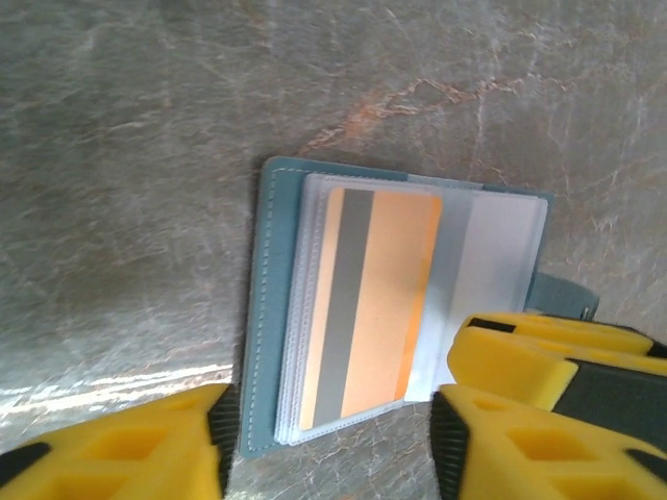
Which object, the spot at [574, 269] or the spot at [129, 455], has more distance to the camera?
spot at [574, 269]

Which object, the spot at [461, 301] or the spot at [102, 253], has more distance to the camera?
spot at [461, 301]

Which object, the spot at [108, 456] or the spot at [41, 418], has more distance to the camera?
spot at [41, 418]

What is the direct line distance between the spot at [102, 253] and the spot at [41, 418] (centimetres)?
4.8

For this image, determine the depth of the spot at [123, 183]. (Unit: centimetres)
10.5

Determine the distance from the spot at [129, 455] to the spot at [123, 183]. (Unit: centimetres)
6.5

